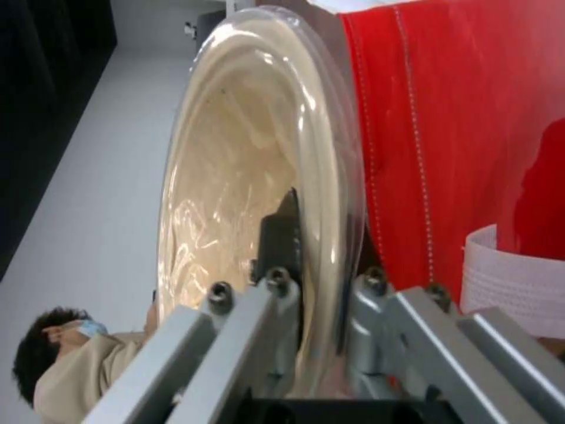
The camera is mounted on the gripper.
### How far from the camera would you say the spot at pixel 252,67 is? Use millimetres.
131

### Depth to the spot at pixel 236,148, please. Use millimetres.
163

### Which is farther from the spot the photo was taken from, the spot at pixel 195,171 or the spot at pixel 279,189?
spot at pixel 195,171

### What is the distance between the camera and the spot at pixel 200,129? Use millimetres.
169

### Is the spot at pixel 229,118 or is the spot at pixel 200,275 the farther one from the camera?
spot at pixel 200,275

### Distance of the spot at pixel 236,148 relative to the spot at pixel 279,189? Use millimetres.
32

